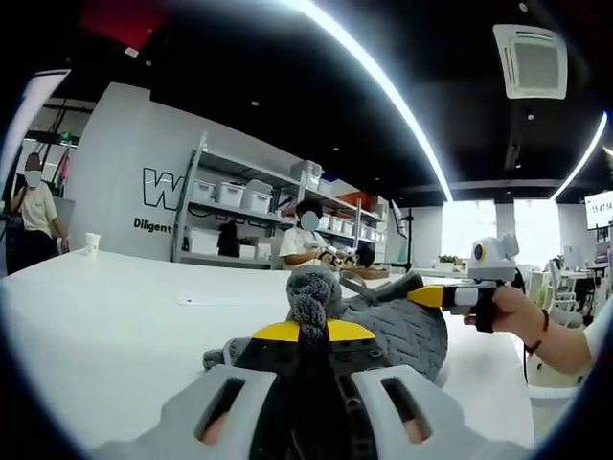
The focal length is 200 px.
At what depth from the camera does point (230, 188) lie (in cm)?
205.3

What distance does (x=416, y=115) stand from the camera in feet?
7.47

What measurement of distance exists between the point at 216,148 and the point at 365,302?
2958mm

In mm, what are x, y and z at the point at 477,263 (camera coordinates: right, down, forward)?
(249, 51, 221)

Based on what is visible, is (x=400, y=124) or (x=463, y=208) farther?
(x=463, y=208)

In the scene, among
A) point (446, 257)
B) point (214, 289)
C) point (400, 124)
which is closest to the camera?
point (214, 289)

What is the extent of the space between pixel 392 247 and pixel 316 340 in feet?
18.47

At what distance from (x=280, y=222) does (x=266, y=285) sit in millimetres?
2012

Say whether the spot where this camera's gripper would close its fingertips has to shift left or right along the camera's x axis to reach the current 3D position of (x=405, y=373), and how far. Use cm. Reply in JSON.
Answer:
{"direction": "right", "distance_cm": 3.6}

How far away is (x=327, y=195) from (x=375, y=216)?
5.439ft

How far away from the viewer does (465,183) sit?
3897 millimetres

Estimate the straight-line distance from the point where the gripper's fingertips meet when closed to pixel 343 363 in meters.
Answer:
0.06

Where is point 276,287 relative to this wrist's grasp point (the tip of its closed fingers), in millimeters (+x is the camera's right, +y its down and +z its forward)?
(-120, 161, 590)

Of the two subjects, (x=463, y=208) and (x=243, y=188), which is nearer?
(x=243, y=188)

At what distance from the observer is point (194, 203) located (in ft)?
6.28

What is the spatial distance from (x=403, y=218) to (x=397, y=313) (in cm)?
213.9

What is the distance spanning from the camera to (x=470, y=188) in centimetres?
403.7

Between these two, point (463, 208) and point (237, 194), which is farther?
point (463, 208)

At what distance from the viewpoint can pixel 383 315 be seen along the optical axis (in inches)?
7.07

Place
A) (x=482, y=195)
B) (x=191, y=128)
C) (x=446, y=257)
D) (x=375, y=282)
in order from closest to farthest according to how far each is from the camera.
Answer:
(x=375, y=282), (x=191, y=128), (x=446, y=257), (x=482, y=195)

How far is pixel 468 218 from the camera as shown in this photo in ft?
13.84

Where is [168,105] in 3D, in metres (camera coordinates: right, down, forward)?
(-1.938, -1.681, 1.871)

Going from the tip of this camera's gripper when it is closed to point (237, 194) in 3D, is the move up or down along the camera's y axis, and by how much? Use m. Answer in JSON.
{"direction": "up", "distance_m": 0.434}

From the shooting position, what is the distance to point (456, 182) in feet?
12.90

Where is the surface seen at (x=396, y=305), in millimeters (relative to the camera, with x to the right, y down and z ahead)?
(98, 87, 205)

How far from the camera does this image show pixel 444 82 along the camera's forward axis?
4.891 feet

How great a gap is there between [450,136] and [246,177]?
332.2 centimetres
